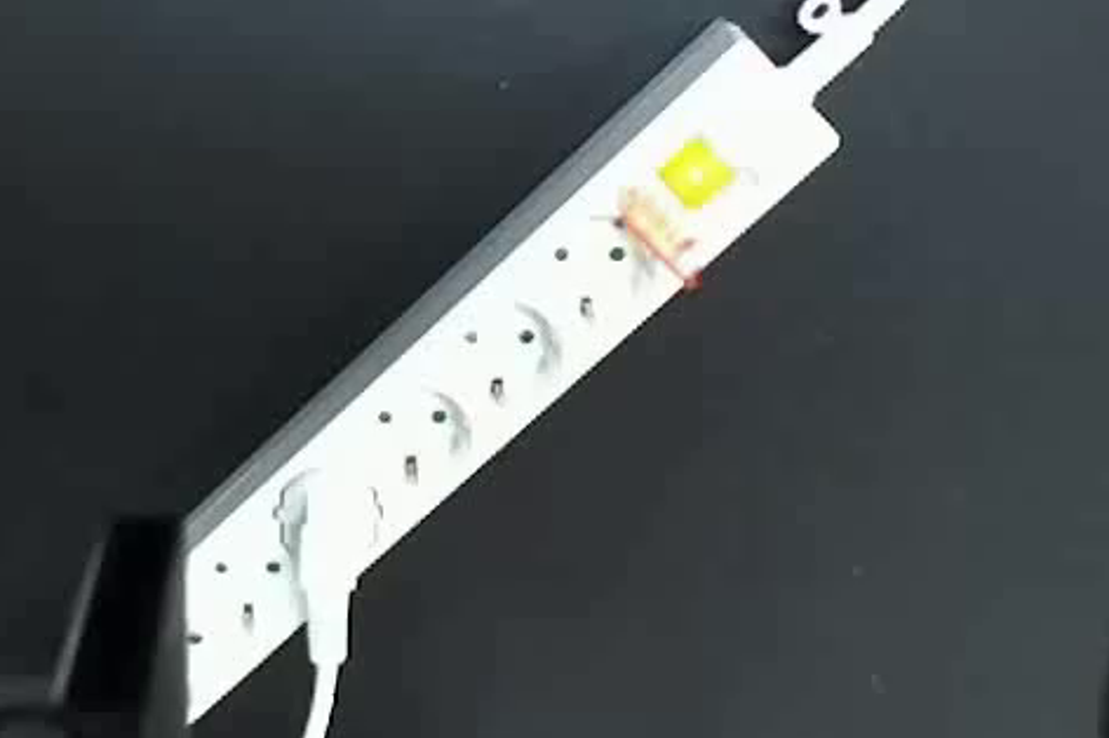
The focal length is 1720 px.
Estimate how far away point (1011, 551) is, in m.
0.66
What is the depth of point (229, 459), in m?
0.64
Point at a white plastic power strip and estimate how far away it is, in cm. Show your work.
Pixel: (717, 137)
Edge pixels: (416, 302), (527, 424)
Size in pixels = sqrt((527 - 416)^2 + (424 - 302)^2) = 165 px
Actual size: about 5.7 cm
Depth = focal length * actual size / size in pixels = 1720 * 5.7 / 165 = 59.4 cm
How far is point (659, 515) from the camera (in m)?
0.65
